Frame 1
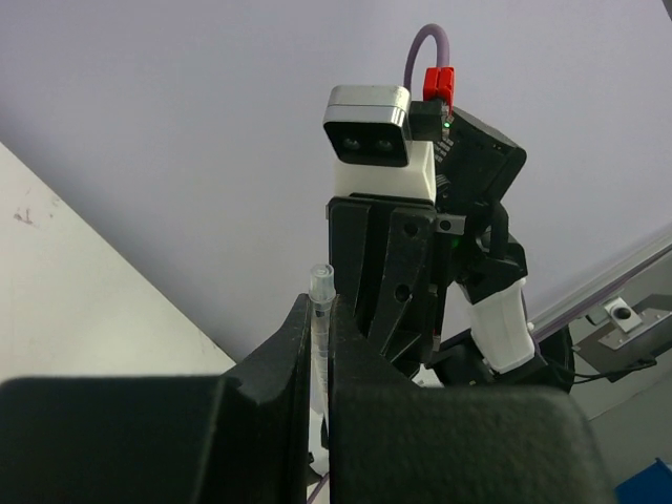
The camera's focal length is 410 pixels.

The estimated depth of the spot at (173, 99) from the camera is 67.9 centimetres.
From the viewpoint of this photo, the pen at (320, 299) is 14.0 centimetres away.
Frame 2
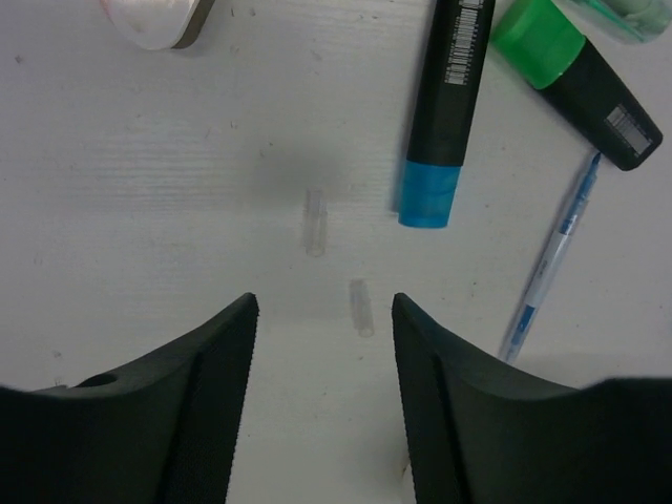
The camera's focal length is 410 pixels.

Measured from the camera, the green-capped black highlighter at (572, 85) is 17.9 centimetres away.
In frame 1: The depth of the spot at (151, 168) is 71.7 centimetres.
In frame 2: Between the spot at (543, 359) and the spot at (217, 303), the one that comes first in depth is the spot at (217, 303).
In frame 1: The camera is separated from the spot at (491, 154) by 27.0 centimetres.
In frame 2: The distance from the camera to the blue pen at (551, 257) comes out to 23.3 centimetres.
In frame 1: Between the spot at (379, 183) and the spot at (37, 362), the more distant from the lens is the spot at (37, 362).
